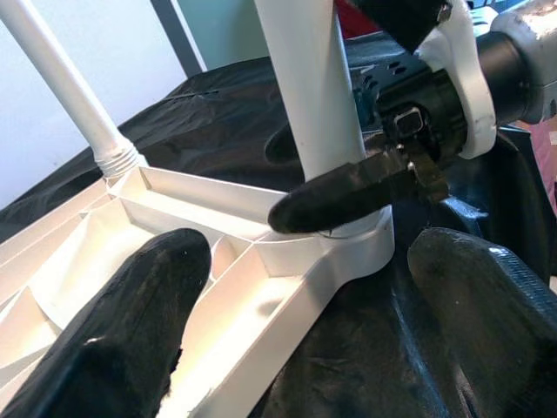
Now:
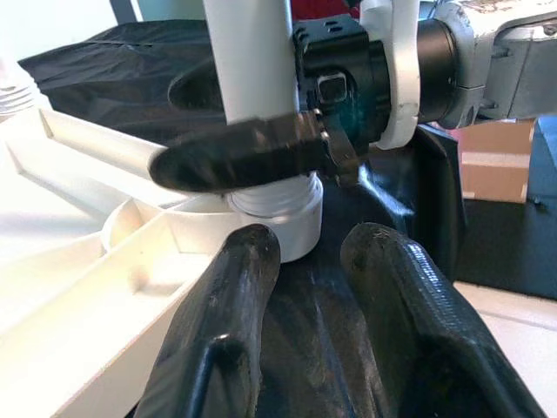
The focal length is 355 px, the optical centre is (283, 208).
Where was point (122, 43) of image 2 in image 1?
[193, 95]
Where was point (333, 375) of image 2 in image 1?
[422, 378]
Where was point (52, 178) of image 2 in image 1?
[158, 224]
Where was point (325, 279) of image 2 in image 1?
[405, 289]
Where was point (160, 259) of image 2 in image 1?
[254, 285]
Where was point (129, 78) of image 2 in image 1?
[204, 126]
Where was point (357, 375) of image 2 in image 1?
[445, 378]
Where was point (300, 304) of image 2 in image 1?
[383, 314]
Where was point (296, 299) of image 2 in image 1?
[378, 310]
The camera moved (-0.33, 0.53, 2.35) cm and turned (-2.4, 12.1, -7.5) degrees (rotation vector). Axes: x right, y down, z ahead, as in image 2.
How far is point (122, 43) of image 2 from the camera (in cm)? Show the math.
In image 1: (193, 95)
Lens distortion: small
Without the rotation = (193, 95) rotated by (2.4, -12.1, 7.5) degrees = (124, 52)
Disparity in y = 52 - 43 = 9 px, too small to triangulate
Estimated depth ≈ 61.1 cm
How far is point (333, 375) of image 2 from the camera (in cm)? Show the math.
In image 1: (422, 378)
Lens distortion: small
Without the rotation = (422, 378) rotated by (2.4, -12.1, 7.5) degrees = (319, 363)
Disparity in x = 319 - 333 = -14 px
Pixels from centre = 319 - 283 = 36 px
Depth = (focal length × move right - pixels from centre × move ahead) / disparity = (355 × (-0.33) - 36 × 2.35) / (-14) = (-117.15 - 84.6) / (-14) = -201.75 / (-14) = 14.4 cm
